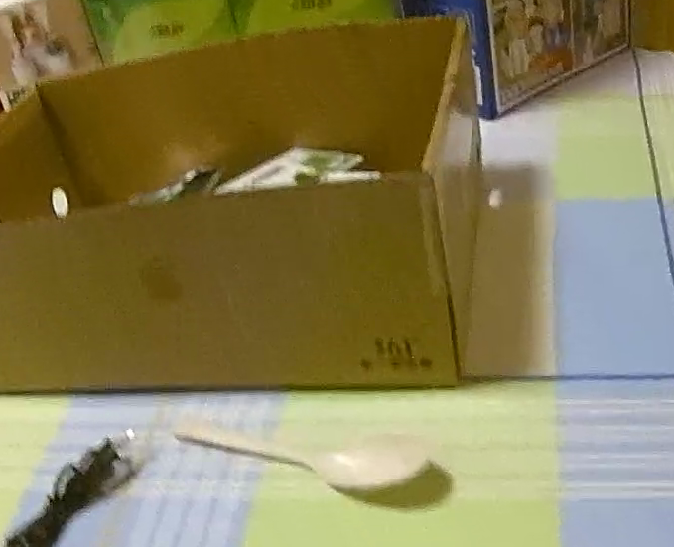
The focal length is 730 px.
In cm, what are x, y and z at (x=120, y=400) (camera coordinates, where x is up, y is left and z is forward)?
(-7.3, 13.2, 43.5)

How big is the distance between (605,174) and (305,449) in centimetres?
30.8

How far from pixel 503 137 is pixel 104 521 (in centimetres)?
41.7

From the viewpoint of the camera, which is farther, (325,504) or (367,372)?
(367,372)

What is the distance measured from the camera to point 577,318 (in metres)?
0.408

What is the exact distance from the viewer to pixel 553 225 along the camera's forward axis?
0.481m

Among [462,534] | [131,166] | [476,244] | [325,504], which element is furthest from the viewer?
[131,166]

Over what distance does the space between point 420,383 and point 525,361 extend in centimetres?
5.9

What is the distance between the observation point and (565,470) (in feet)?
1.077

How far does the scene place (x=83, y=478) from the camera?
1.221ft

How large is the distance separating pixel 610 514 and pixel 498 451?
65 mm

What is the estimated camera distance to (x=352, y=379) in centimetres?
39.1

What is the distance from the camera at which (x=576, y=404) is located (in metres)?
0.358

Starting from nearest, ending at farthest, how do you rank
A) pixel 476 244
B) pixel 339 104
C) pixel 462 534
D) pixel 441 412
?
pixel 462 534 → pixel 441 412 → pixel 476 244 → pixel 339 104

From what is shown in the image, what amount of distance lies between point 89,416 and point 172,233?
5.94 inches

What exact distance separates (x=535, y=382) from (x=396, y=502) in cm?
10.1

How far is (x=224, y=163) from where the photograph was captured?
0.570m

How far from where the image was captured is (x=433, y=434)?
36.4cm

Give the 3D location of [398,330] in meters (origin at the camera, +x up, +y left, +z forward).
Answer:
(-0.028, -0.030, 0.362)

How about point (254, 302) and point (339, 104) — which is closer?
point (254, 302)

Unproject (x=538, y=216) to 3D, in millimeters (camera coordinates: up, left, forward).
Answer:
(41, -135, 492)

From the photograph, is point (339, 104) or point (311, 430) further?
point (339, 104)

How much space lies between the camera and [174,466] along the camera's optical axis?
382 mm
